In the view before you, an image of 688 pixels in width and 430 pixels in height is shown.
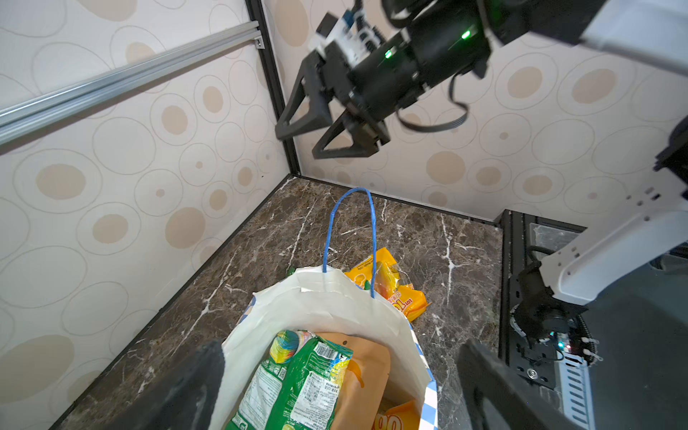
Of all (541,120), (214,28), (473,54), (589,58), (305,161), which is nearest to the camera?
(473,54)

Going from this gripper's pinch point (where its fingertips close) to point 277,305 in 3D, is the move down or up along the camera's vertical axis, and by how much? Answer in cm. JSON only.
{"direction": "down", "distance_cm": 6.6}

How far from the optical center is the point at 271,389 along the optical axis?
32.7 centimetres

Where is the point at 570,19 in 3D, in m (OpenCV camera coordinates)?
(0.159, -0.126, 0.167)

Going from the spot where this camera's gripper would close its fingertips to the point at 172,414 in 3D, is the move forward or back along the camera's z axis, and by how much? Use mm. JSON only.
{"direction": "back", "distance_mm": 28}

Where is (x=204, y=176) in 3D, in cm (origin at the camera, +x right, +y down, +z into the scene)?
(-36.7, -9.5, 64.5)

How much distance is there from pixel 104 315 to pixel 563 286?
850 millimetres

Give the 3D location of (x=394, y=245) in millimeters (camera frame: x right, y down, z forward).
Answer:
(143, 76, 647)

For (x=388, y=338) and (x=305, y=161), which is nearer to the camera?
(x=388, y=338)

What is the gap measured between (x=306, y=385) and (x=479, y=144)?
2.057 ft

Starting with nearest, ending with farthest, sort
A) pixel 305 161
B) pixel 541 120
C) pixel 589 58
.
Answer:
1. pixel 589 58
2. pixel 541 120
3. pixel 305 161

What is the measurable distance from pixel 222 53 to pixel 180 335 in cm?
64.1

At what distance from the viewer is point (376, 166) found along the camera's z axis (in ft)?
2.630

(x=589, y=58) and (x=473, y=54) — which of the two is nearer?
(x=473, y=54)

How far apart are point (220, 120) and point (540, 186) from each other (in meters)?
0.849

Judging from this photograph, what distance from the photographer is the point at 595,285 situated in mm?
333

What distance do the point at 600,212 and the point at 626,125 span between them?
0.682ft

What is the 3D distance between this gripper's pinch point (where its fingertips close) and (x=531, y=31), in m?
0.239

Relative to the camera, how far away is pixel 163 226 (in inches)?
22.94

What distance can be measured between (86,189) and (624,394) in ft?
3.248

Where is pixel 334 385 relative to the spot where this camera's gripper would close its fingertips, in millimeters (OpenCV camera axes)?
(-9, 162, 227)

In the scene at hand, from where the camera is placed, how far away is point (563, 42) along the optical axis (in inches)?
7.02

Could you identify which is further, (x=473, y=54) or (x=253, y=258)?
(x=253, y=258)

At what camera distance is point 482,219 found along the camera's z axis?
28.67 inches

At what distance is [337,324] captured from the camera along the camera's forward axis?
1.281 ft

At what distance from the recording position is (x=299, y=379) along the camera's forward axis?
0.325 m

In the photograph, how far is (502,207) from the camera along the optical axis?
69.3cm
